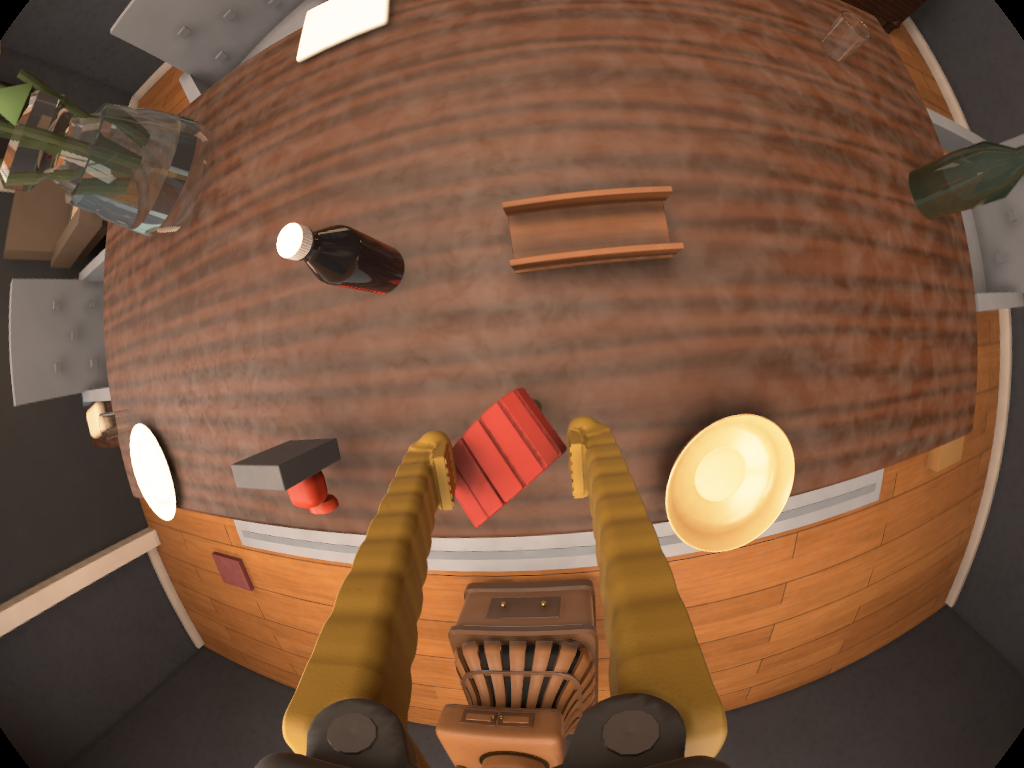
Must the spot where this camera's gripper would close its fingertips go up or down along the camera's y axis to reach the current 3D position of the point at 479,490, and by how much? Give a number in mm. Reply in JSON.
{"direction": "down", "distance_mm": 20}

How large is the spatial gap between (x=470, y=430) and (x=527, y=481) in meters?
0.047

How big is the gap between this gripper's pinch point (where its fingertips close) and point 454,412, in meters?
0.269

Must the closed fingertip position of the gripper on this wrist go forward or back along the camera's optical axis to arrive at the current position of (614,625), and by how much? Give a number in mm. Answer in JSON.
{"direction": "back", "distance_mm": 159}

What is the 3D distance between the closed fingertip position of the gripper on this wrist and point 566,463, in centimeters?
26.4

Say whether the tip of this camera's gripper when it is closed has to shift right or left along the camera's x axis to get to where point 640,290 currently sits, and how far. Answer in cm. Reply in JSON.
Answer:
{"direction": "right", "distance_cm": 16.1}

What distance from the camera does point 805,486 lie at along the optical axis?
43.2cm

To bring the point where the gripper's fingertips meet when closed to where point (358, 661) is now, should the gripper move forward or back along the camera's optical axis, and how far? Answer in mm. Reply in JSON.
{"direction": "back", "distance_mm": 169}

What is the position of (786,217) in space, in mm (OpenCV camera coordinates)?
(389, -236, 389)

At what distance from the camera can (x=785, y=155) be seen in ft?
1.223

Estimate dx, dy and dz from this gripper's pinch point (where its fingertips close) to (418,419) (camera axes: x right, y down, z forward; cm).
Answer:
(-12.7, 0.3, 26.7)

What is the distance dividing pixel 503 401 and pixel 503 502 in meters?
0.060

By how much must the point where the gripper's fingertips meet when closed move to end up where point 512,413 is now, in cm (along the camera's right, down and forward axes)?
(0.1, -2.9, -1.3)

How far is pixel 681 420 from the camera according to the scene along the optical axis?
1.471 feet

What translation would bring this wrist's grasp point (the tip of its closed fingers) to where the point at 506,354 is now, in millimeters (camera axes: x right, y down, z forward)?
(-6, -83, 239)

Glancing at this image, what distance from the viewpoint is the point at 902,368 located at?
1.244 feet

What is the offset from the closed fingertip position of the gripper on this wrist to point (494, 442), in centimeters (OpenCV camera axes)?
(-1.0, -1.1, -1.2)

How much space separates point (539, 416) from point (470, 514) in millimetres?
85

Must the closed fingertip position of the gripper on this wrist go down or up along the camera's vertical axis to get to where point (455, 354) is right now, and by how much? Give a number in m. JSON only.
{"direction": "up", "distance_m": 0.084}

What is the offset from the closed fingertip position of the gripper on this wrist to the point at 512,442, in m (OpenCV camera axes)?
(0.001, -0.012, -0.019)
